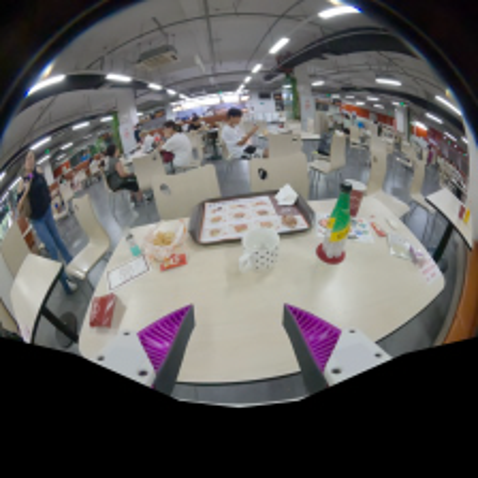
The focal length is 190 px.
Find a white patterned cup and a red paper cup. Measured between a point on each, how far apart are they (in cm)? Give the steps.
White patterned cup: at (255, 259), depth ~ 43.2 cm
Red paper cup: at (359, 190), depth ~ 53.2 cm
Offset across the image ~ 43.2 cm
Depth offset = 53.2 - 43.2 = 10.0 cm
Distance = sqrt(offset across the image**2 + depth offset**2) = sqrt(43.2**2 + 10.0**2) = 44.3 cm
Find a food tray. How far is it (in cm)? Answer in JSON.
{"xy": [301, 208], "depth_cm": 65.0}
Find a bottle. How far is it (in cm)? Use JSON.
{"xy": [331, 250], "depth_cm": 44.9}
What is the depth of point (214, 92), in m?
5.395
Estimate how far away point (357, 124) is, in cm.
407.5
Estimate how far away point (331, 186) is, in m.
2.552
